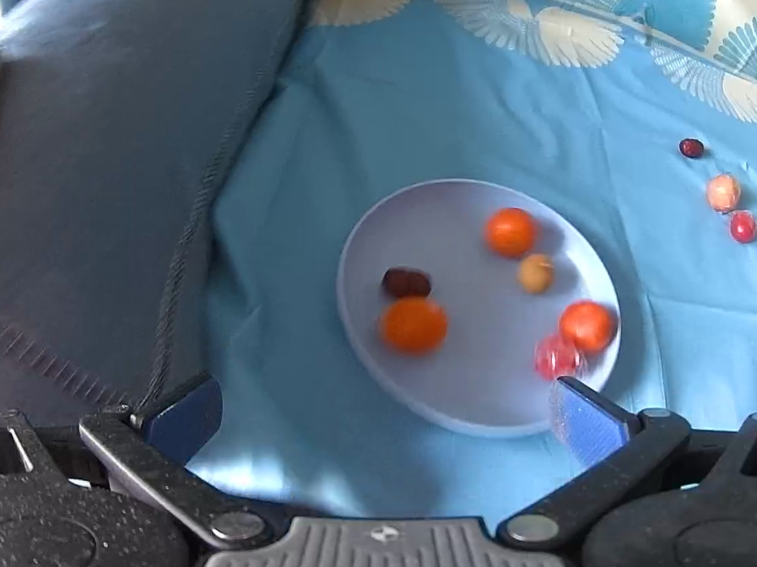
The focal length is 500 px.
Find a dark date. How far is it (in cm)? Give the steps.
Position in the image: (406, 282)
Opposite edges: (381, 284), (430, 284)
Span in the image = 430 − 381 = 49 px
Real span ≈ 3.3 cm
Distance = focal length × real span ÷ span in the image = 500 × 3.3 ÷ 49 = 33.7 cm
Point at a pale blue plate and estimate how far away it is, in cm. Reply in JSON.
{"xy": [470, 402], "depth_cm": 29.3}
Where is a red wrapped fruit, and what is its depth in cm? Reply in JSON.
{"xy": [556, 355], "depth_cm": 30.0}
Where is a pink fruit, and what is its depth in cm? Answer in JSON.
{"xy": [724, 194], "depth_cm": 42.5}
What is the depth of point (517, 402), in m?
0.297
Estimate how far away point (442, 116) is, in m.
0.464
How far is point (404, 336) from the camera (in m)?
0.299
